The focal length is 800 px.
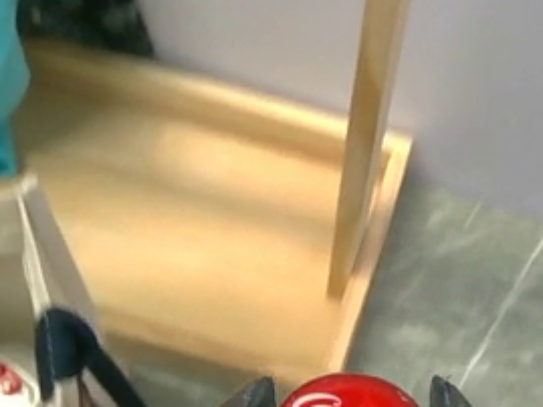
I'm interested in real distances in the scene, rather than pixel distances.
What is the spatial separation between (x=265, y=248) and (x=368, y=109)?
0.252 m

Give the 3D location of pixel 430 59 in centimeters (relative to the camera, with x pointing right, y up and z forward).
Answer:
(12.1, 10.8, 60.3)

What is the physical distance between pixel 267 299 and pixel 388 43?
0.983 feet

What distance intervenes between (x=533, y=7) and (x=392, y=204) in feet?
0.619

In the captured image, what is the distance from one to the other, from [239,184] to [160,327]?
16.9 cm

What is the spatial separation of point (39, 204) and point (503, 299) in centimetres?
40.1

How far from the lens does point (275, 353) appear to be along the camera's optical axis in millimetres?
615

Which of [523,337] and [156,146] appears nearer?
[523,337]

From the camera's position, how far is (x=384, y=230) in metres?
0.630

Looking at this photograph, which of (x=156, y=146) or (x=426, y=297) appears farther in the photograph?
(x=156, y=146)

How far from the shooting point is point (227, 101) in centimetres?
69.3

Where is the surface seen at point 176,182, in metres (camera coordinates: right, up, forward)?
(-0.079, 0.016, 0.701)

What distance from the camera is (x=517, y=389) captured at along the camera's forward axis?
1.987 ft

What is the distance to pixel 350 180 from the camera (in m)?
0.499

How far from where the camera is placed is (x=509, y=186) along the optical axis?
26.66 inches

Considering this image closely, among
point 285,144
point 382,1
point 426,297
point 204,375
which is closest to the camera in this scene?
point 382,1

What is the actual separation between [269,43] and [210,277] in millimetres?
193

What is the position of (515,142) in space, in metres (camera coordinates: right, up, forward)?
(0.197, 0.050, 0.632)

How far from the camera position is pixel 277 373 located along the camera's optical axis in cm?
55.7

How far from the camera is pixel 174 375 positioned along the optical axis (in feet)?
2.004

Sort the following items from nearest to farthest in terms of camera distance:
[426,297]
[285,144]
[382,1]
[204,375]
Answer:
[382,1] < [204,375] < [426,297] < [285,144]

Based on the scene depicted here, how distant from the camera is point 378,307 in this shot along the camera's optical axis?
0.644m

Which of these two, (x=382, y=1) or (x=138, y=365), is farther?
(x=138, y=365)
